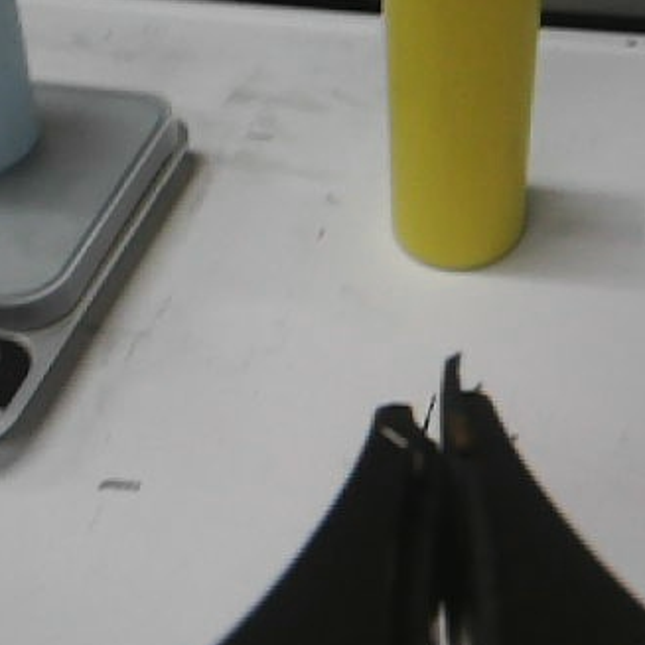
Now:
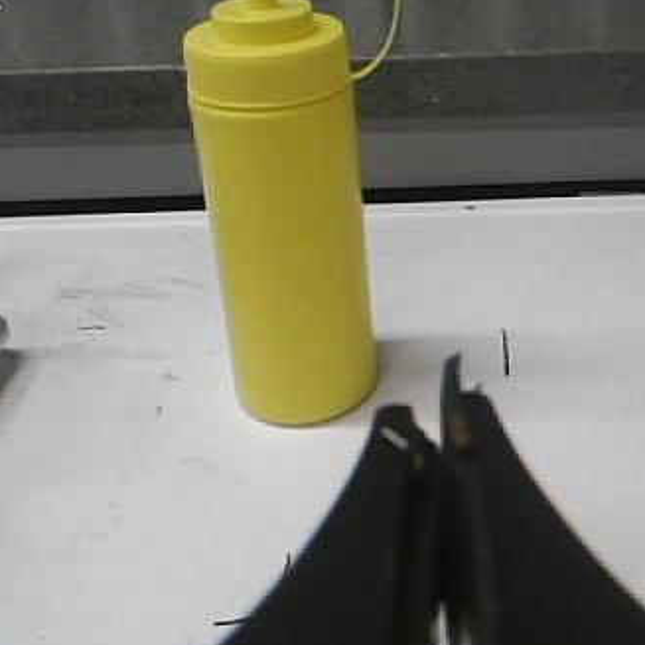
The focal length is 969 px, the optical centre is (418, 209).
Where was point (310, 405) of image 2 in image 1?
[458, 254]
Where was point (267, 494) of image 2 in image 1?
[416, 333]
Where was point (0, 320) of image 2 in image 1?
[182, 128]
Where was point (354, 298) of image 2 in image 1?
[513, 163]
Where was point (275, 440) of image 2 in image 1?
[425, 280]
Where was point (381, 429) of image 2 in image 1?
on the gripper
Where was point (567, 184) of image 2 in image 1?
out of view
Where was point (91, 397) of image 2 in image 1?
[261, 210]
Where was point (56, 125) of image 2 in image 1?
out of view
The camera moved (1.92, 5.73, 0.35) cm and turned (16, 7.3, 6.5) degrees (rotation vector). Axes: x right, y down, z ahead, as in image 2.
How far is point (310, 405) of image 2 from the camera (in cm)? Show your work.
Match in image 1: (458, 254)
Lens distortion: small
With the camera's turn undone = (458, 254) rotated by (-16, -7.3, -6.5) degrees = (354, 539)
Parallax in y = 539 − 405 = 134 px
Pixels from centre = 539 − 209 = 330 px
Depth = (focal length × move down − pixels from centre × move ahead) / parallax = (969 × 5.73 − 330 × 0.35) / 134 = (5552.37 − 115.5) / 134 = 5436.87 / 134 = 40.6 cm
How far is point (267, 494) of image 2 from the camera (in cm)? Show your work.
Match in image 1: (416, 333)
Lens distortion: small
With the camera's turn undone = (416, 333) rotated by (-16, -7.3, -6.5) degrees = (318, 635)
Parallax in y = 635 − 494 = 141 px
Pixels from centre = 635 − 209 = 426 px
Depth = (focal length × move down − pixels from centre × move ahead) / parallax = (969 × 5.73 − 426 × 0.35) / 141 = (5552.37 − 149.1) / 141 = 5403.27 / 141 = 38.3 cm
